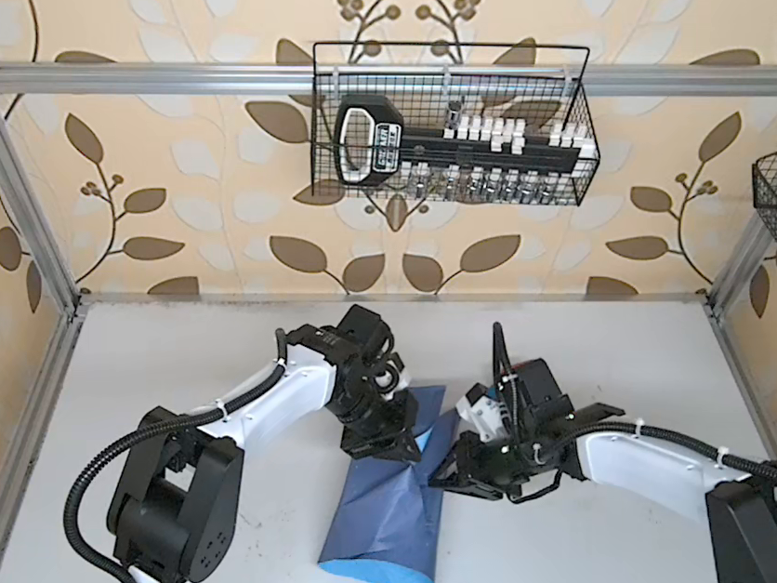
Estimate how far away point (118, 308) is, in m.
1.218
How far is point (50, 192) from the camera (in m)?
1.096
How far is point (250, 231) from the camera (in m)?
1.154
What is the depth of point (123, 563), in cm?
58.4
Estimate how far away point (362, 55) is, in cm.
92.1
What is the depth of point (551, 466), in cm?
70.7
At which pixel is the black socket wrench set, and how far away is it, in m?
(473, 158), 0.847 m
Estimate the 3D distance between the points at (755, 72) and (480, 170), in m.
0.415
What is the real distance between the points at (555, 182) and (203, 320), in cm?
66.6
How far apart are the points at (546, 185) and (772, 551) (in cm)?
54.2
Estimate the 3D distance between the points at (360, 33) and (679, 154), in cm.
52.0
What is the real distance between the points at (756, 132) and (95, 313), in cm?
111.1
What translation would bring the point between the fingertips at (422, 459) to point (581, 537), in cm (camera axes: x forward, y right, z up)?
-0.4, 21.1, -10.4
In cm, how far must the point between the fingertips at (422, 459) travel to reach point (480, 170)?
38.5
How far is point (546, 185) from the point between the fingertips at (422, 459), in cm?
39.3
